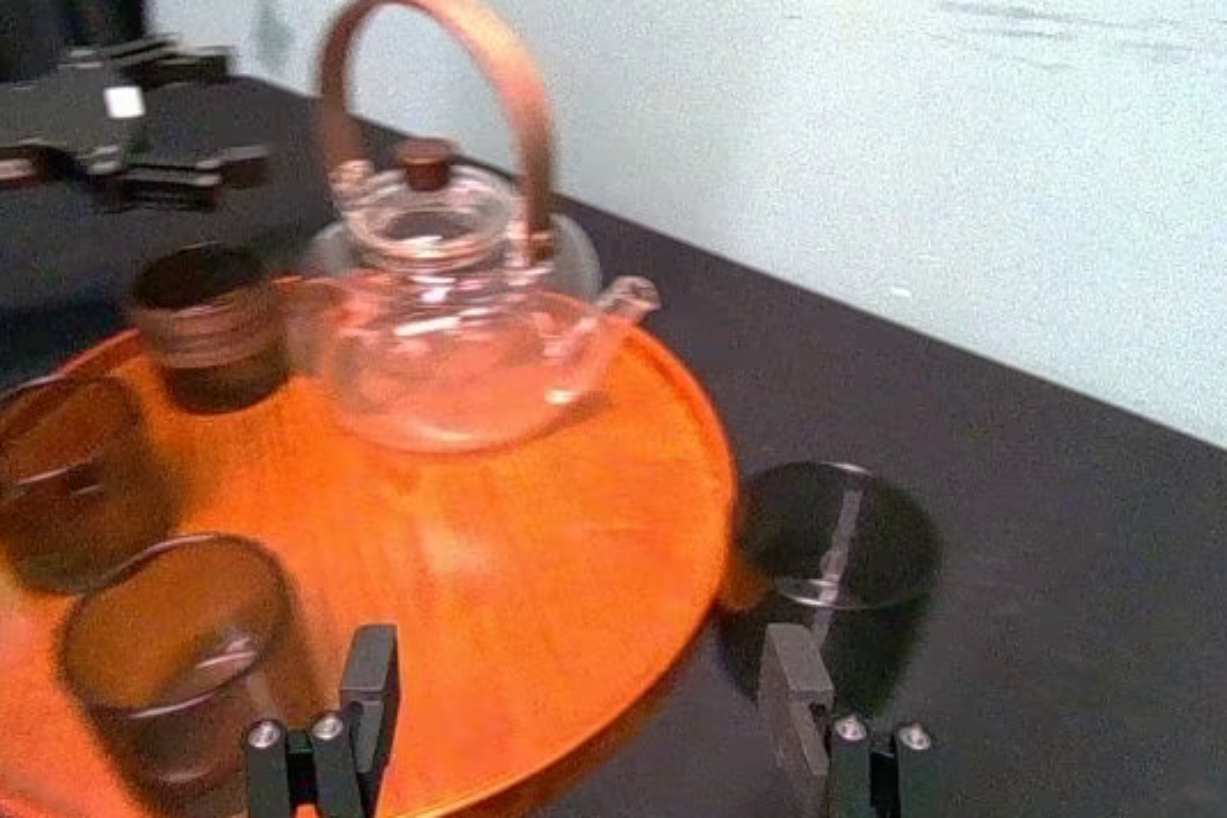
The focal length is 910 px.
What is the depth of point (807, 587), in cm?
33.8
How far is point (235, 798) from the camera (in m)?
0.26
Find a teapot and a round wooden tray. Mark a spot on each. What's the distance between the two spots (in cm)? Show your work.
Teapot: at (460, 338), depth ≈ 37.3 cm
Round wooden tray: at (541, 573), depth ≈ 34.5 cm
Difference across the image ≈ 9.7 cm
Depth difference = 37.3 - 34.5 = 2.8 cm
Straight-line distance = √(difference across the image² + depth difference²) = √(9.7² + 2.8²) = 10.1 cm
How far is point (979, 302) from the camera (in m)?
0.46
